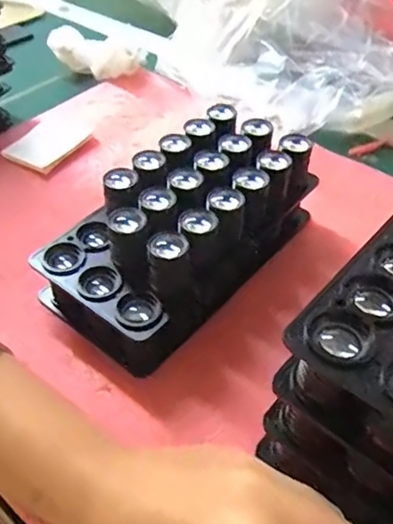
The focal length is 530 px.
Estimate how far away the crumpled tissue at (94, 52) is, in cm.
59.2
